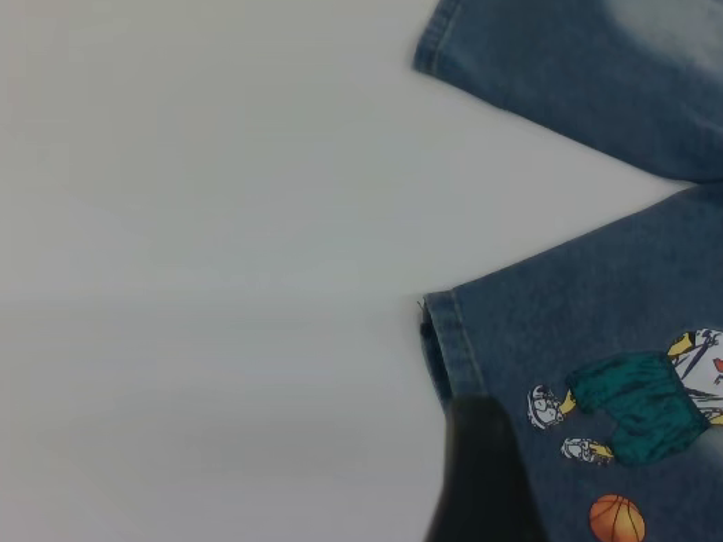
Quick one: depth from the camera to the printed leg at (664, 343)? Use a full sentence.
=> In this image, the depth of the printed leg at (664, 343) is roughly 491 mm.
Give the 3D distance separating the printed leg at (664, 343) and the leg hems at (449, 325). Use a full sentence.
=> A straight line from the printed leg at (664, 343) to the leg hems at (449, 325) would be 122 mm long.
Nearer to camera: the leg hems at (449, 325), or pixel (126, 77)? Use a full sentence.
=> Comparing the leg hems at (449, 325) with pixel (126, 77), the nearer to the camera is the leg hems at (449, 325).
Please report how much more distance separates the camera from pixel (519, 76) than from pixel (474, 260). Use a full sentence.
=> Taking pixel (474, 260) as the reference, pixel (519, 76) is farther away by 94 mm.
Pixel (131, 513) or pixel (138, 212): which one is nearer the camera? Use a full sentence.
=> Of the two, pixel (131, 513) and pixel (138, 212), the one nearest the camera is pixel (131, 513).
